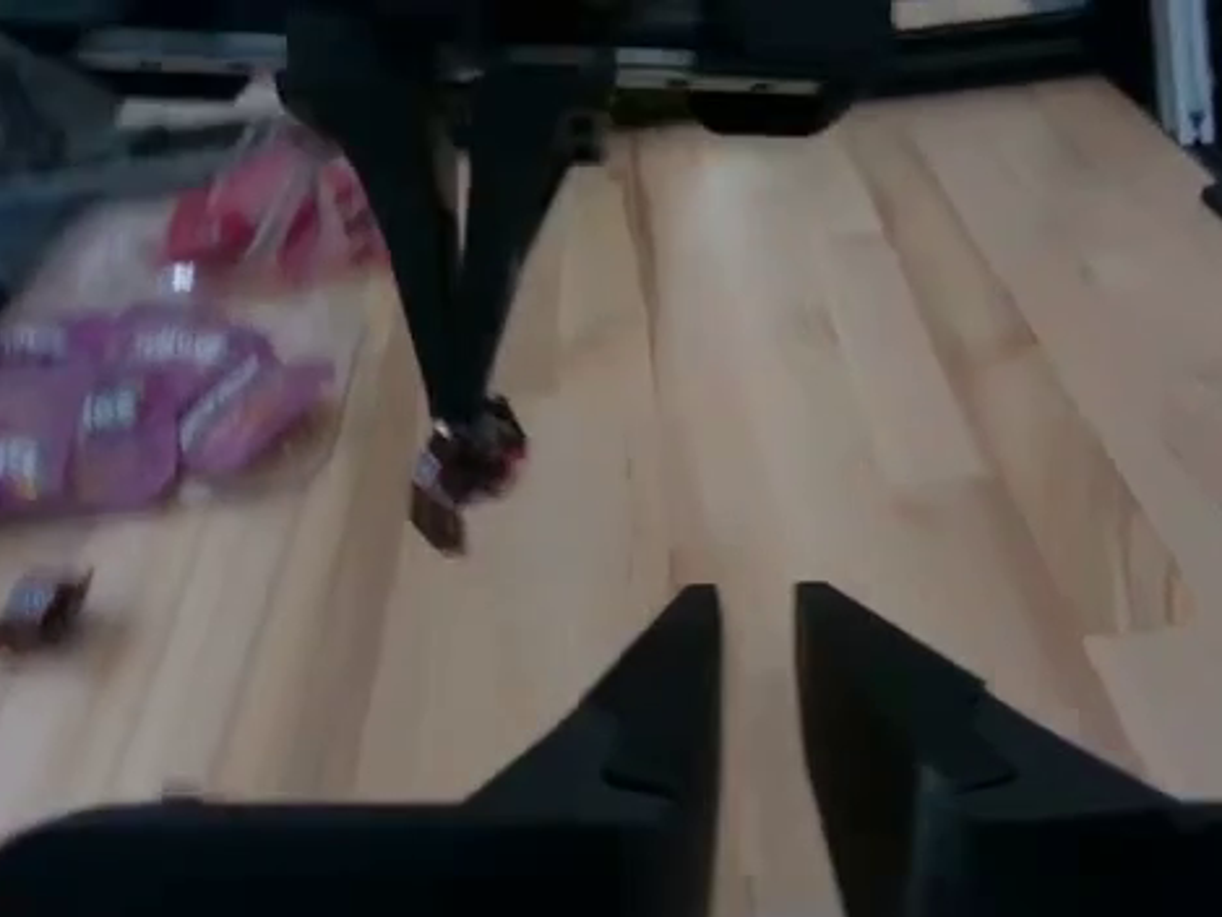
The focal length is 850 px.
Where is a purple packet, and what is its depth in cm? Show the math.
Position in the image: (264, 394)
Opposite edges: (186, 467), (302, 363)
Apparent span = sqrt((302 - 186)**2 + (467 - 363)**2) = 156 px
Real span ~ 7.2 cm
Depth = focal length * real span / apparent span = 850 * 7.2 / 156 = 39.2 cm
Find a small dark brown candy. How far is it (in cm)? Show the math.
Position in the image: (50, 590)
Opposite edges: (39, 571), (39, 649)
Apparent span = 649 - 571 = 78 px
Real span ~ 3.0 cm
Depth = focal length * real span / apparent span = 850 * 3.0 / 78 = 32.7 cm
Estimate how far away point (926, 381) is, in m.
0.387
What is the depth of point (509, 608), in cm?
32.2
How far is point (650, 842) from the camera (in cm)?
4.7
